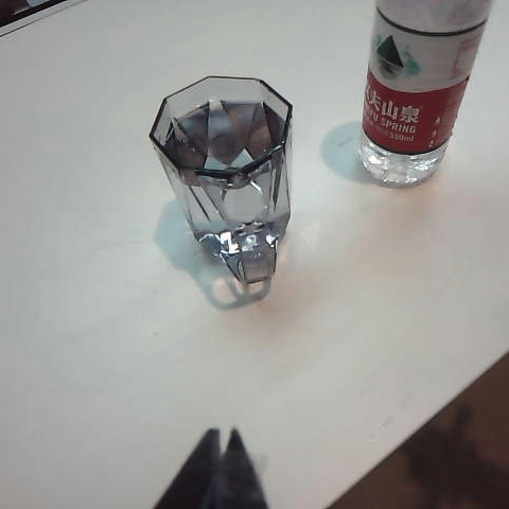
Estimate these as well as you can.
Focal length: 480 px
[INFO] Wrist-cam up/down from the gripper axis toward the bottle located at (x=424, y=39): Up.
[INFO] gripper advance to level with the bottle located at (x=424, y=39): 22.6 centimetres.
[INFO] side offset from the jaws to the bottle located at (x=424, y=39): Right by 9.2 centimetres.
